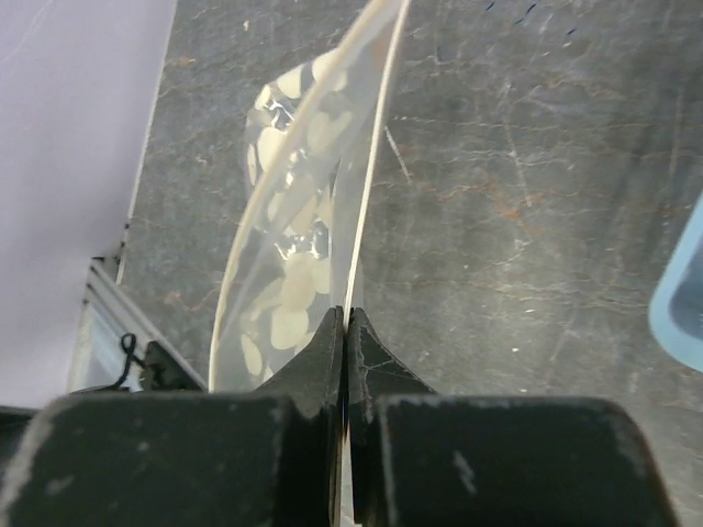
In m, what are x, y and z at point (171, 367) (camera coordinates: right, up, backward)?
(-0.215, -0.123, -0.511)

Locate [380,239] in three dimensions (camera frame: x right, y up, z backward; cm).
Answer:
(2.3, 2.0, -33.6)

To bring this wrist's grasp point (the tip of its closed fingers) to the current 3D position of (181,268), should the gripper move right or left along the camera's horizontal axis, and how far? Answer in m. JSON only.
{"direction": "left", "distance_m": 0.200}

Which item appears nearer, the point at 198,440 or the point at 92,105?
the point at 198,440

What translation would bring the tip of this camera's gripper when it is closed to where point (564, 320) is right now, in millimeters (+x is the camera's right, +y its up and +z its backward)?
(130, -16, -107)

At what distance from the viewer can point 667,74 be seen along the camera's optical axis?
22.5 cm

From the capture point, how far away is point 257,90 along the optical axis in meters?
0.423

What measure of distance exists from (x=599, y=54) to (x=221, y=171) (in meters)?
0.356

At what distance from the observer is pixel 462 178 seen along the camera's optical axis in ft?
0.966

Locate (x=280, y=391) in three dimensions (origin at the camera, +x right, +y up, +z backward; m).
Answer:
(-0.013, -0.023, -0.079)

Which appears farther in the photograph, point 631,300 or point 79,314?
point 79,314

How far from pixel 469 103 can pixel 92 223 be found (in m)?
0.587

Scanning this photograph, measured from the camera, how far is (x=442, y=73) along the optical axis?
0.994 ft

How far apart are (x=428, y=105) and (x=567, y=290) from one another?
0.522 ft

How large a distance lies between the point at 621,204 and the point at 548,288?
6.2 centimetres

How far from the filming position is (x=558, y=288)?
10.18 inches

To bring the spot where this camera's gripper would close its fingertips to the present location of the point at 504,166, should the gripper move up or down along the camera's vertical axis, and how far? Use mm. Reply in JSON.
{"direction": "up", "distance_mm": 81}

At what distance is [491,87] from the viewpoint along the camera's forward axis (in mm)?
282

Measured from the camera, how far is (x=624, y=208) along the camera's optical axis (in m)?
0.237

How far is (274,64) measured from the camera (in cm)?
40.8

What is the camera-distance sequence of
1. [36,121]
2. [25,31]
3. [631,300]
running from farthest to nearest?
[36,121]
[25,31]
[631,300]

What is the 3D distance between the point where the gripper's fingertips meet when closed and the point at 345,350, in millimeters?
45

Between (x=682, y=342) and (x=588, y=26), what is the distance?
0.626 ft

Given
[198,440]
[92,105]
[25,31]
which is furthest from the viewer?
[92,105]

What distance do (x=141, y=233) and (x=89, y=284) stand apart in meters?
0.181

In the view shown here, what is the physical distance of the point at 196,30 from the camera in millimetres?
487

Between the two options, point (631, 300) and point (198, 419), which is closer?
point (198, 419)
